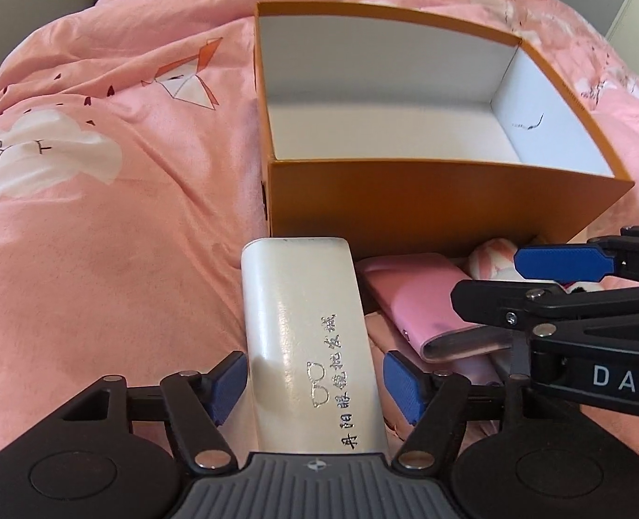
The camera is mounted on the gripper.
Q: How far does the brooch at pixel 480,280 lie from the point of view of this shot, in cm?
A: No brooch in view, so I can't say.
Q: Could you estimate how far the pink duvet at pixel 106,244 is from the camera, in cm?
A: Along the camera's viewing axis, the pink duvet at pixel 106,244 is 17 cm out.
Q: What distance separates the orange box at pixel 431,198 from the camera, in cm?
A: The z-distance from the camera to the orange box at pixel 431,198 is 20 cm.
